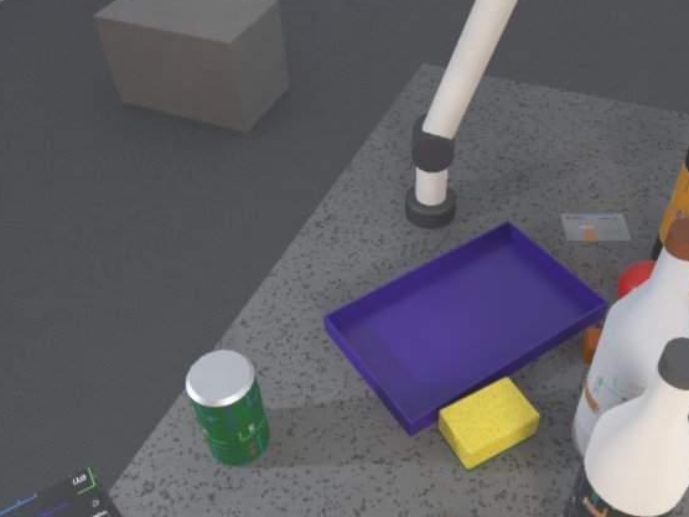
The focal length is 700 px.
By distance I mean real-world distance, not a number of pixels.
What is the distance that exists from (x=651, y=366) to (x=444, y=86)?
41.5 cm

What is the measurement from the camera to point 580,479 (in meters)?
0.572

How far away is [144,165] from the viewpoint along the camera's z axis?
2563mm

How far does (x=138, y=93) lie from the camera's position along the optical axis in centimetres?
278.6

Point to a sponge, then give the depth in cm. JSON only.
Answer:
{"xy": [487, 423], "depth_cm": 71.6}

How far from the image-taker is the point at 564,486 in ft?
2.316

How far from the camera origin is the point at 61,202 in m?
2.441

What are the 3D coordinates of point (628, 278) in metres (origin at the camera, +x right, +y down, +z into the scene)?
(0.336, 0.023, 0.823)

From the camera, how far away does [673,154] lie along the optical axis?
106.5 cm

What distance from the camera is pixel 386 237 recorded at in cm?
97.4

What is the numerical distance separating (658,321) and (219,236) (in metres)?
1.834

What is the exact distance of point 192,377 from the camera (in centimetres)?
67.8

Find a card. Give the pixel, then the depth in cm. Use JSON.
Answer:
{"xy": [595, 227], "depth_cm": 96.2}

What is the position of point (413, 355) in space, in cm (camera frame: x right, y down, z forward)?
(8.1, 11.4, 82.7)
